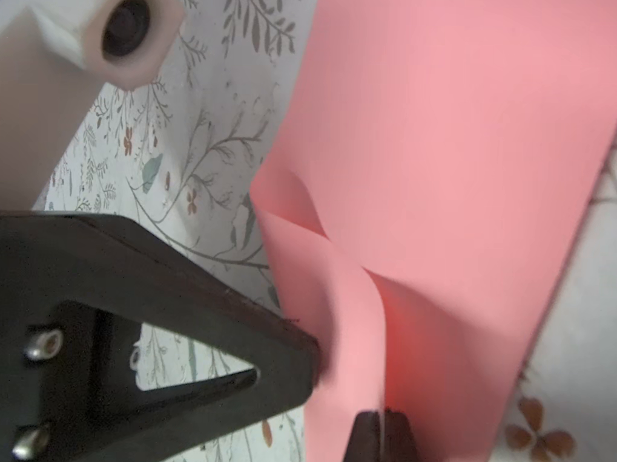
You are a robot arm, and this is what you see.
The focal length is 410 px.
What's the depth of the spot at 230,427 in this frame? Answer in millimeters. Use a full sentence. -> The spot at 230,427 has a depth from the camera of 115 mm.
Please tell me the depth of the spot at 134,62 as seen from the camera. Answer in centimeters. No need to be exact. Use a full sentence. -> Measured from the camera, the spot at 134,62 is 13 cm away.
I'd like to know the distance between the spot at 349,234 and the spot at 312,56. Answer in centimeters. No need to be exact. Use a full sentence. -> distance from the spot at 349,234 to the spot at 312,56 is roughly 6 cm
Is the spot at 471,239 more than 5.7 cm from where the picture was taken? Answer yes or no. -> yes
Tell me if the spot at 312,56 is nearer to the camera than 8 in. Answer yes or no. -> yes
